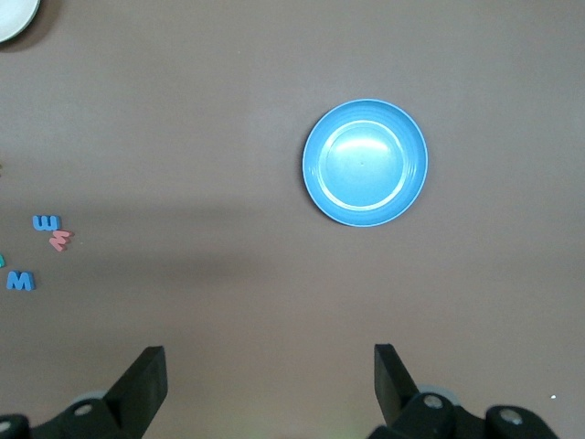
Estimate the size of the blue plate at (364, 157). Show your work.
True size ≈ 19.4 cm
Edges: (365, 100), (365, 226)
Apparent size = 226 - 100 = 126 px
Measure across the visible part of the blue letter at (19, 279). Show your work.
True size ≈ 4.2 cm
Edges: (8, 279), (33, 281)
Apparent size = √((33 - 8)² + (281 - 279)²) = 25 px
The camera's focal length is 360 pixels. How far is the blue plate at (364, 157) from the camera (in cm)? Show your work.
Depth = focal length · true size / apparent size = 360 · 19.4 / 126 = 55.4 cm
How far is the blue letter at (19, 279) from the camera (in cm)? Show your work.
Depth = focal length · true size / apparent size = 360 · 4.2 / 25 = 60.5 cm
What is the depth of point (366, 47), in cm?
53.9
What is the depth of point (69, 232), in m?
0.566
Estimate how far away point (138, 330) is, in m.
0.603
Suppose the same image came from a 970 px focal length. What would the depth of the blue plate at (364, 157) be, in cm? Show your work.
Depth = focal length · true size / apparent size = 970 · 19.4 / 126 = 149.3 cm
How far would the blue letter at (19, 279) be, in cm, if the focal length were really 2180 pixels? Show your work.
Depth = focal length · true size / apparent size = 2180 · 4.2 / 25 = 366.2 cm
